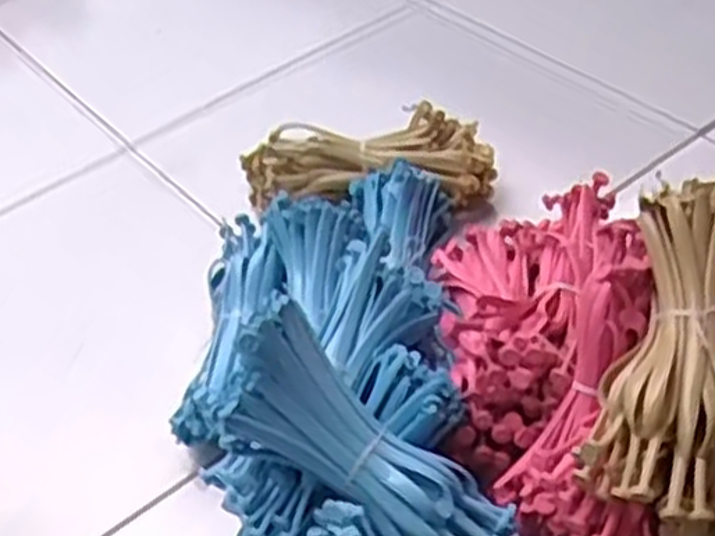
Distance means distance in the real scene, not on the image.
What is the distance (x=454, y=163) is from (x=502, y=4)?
2.487ft

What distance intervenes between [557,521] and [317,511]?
14.3 centimetres

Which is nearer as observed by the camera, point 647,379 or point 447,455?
point 647,379

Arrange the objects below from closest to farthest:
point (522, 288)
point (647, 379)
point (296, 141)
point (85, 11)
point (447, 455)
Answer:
point (647, 379) < point (447, 455) < point (522, 288) < point (296, 141) < point (85, 11)

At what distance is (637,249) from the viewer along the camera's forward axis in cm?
60.3

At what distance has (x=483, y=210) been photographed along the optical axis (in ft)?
2.828

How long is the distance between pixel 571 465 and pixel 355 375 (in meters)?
0.162

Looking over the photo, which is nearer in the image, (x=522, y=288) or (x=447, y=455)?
(x=447, y=455)

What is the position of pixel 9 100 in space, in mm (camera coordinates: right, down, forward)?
(-461, -221, 1344)

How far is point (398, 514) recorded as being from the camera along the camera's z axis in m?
0.580

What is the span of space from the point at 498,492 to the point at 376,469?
0.089 meters

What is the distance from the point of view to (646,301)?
1.957 feet

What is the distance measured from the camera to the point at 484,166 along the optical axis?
33.78 inches

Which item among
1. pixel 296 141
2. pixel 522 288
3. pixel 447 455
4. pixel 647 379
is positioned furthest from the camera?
pixel 296 141

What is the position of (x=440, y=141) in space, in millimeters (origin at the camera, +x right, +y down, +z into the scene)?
(72, -110, 875)

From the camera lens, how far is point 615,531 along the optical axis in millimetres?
556

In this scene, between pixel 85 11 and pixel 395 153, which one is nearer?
pixel 395 153

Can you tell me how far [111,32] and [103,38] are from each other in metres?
0.016

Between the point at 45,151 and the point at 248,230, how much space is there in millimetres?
683

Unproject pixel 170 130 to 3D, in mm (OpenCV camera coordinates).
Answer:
(-298, -219, 1616)

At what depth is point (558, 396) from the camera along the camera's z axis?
63.6 centimetres

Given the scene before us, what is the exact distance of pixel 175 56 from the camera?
60.55 inches

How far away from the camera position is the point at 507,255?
2.483 feet
